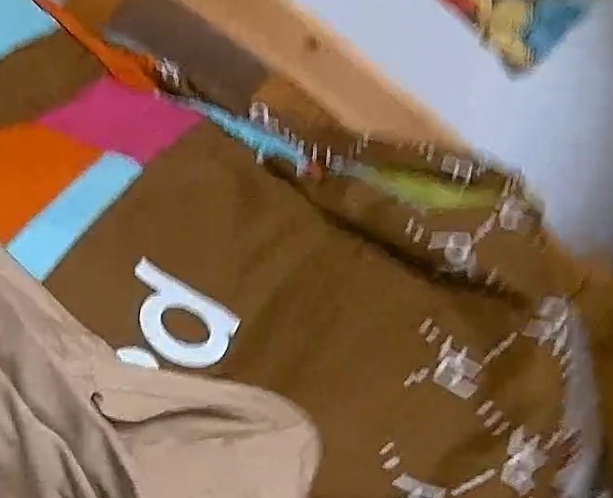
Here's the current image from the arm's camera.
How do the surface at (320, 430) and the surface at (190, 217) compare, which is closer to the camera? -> The surface at (320, 430)
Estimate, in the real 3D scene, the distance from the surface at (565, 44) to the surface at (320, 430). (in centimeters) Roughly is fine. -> About 45cm
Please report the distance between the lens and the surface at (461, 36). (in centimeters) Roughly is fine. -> About 62cm
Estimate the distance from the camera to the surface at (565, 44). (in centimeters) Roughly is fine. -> About 61cm
